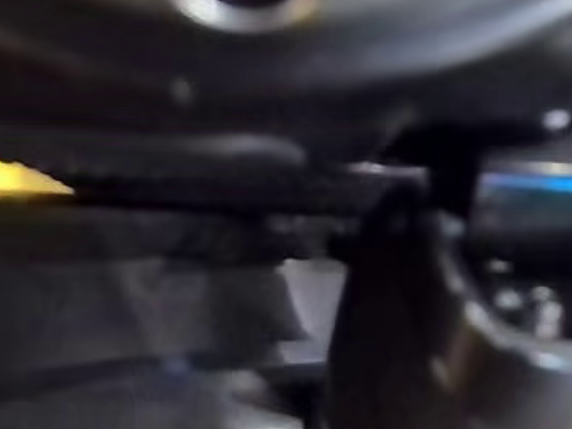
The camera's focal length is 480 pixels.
Where along the depth axis is point (417, 296), counting from the camera?
1: 2cm 2: 4cm 3: 9cm 4: 6cm
4
Could you estimate how far point (199, 184) is from the camera?
1: 15cm 2: 8cm
2
Find the distance between point (377, 407) and the camera.
1: 3cm 2: 6cm
2
Point (531, 112) is how far from the camera?
1: 10cm 2: 6cm
2
What's the camera depth reading for point (316, 31)?
1: 20cm 2: 10cm 3: 5cm
3
What is the depth value of point (185, 180)?
1: 15cm 2: 7cm
2
In this picture, how far from the camera is point (180, 88)?
1: 5cm 2: 3cm
1
